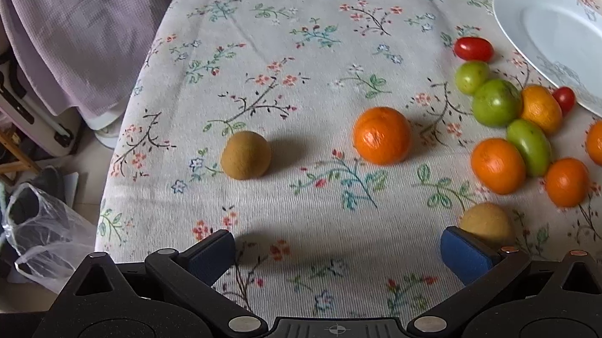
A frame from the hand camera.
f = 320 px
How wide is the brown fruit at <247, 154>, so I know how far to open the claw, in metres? Roughly 0.026 metres.
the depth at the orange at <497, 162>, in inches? Approximately 5.8 inches.
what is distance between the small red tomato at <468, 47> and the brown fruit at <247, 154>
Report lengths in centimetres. It's about 17.5 centimetres.
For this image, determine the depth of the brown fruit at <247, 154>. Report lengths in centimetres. Roughly 15.9 centimetres from the viewpoint.
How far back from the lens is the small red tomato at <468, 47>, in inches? 8.4 inches.
